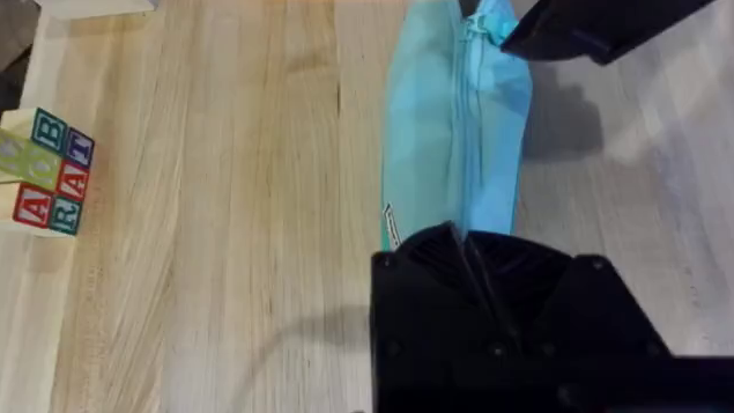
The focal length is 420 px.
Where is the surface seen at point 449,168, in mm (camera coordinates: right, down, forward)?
(46, -21, 236)

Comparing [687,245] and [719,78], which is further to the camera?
[719,78]

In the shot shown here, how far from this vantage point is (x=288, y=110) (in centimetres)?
36.3

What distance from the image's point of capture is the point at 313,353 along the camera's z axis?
295mm

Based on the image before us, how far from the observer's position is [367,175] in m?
0.33

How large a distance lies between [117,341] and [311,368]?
157 millimetres

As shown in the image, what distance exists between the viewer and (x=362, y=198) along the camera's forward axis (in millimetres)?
326

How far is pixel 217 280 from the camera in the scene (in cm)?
32.4

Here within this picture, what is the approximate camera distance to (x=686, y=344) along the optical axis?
0.26 metres

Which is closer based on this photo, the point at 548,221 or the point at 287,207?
the point at 548,221

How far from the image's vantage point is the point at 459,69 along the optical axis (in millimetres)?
260

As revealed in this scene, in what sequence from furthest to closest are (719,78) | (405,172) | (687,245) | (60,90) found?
(60,90)
(719,78)
(687,245)
(405,172)

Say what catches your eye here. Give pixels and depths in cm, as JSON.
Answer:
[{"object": "bag", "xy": [458, 137], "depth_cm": 23.9}]

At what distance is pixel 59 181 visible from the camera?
1.134 ft

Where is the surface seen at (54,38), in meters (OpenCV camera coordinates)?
(-0.327, -0.176, 0.440)

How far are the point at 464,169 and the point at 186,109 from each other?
27.2cm

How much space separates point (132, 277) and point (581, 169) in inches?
14.01

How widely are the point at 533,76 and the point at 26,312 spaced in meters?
0.45
